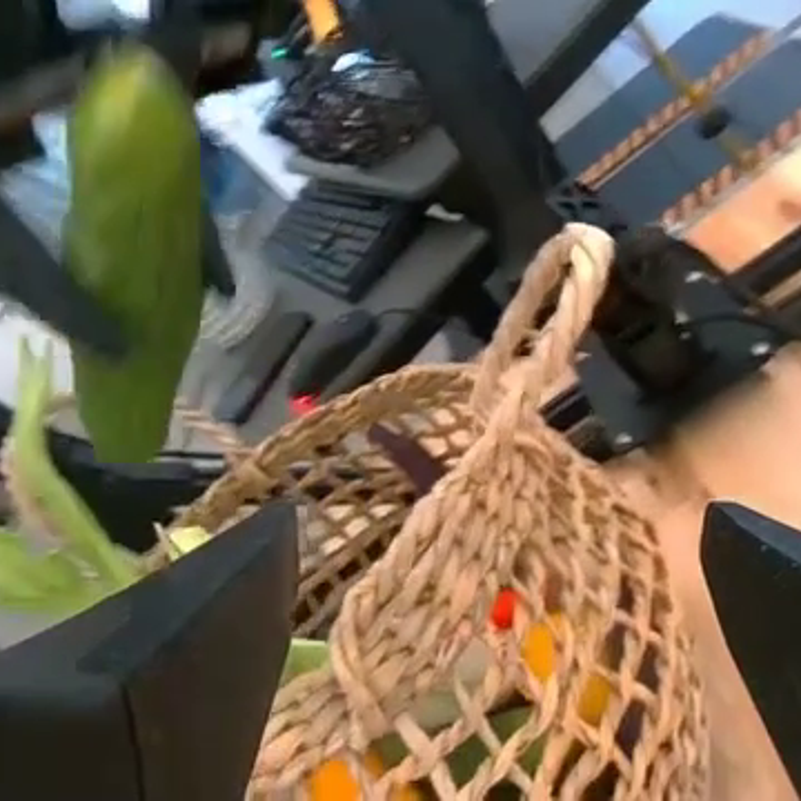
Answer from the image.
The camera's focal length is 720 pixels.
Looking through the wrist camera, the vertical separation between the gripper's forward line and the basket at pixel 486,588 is 108 mm down.
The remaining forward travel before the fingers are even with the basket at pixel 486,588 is 140 mm.
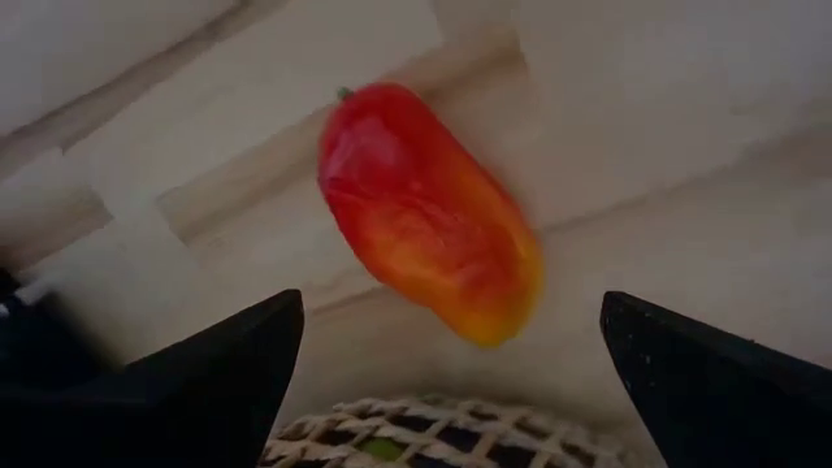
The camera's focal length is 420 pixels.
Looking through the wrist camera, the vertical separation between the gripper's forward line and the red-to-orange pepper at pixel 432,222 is 9 mm up.
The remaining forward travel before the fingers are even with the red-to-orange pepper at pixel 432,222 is 47 mm.
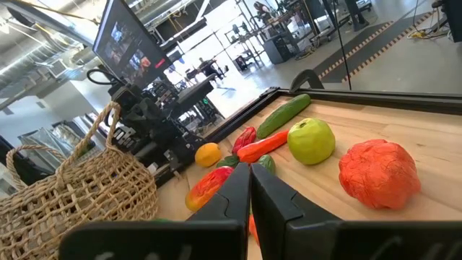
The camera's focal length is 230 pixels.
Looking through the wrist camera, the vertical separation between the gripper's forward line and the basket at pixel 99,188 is 203 mm down.
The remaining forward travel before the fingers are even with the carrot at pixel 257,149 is 344 mm.
